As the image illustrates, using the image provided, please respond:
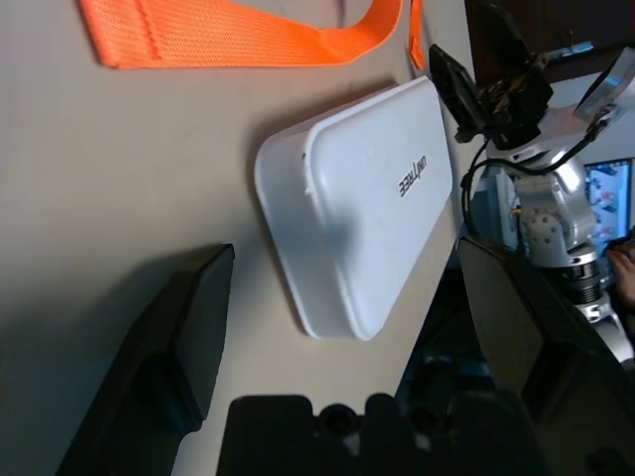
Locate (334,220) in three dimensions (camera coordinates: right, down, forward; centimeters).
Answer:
(0.6, -0.6, 14.4)

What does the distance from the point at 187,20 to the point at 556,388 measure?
13.5 cm

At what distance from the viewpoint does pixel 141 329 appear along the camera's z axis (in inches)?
3.18

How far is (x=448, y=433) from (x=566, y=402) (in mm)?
31

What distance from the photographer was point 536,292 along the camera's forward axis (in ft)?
0.28

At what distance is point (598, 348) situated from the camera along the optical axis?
0.07 meters

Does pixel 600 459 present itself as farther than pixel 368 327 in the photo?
No

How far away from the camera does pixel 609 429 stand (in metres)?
0.06

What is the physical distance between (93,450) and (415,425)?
4.9 cm

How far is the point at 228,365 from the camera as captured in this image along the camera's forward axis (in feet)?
0.44

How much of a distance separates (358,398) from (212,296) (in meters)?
0.16

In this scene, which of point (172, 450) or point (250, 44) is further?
point (250, 44)

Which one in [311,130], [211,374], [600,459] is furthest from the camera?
[311,130]

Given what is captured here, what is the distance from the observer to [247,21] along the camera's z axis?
14.2cm

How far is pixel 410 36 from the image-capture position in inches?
13.24

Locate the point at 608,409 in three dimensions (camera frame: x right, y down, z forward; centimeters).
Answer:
(4.8, 2.8, 6.4)

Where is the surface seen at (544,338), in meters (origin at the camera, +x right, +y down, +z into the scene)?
(0.043, 0.020, 0.075)

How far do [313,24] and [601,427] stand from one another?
7.46 inches

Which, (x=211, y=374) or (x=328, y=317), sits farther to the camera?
(x=328, y=317)

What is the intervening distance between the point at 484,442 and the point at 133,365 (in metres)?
0.06

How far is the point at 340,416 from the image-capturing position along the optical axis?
65mm

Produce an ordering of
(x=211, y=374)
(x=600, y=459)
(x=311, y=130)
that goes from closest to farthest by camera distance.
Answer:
(x=600, y=459), (x=211, y=374), (x=311, y=130)

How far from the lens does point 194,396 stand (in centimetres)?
8.3
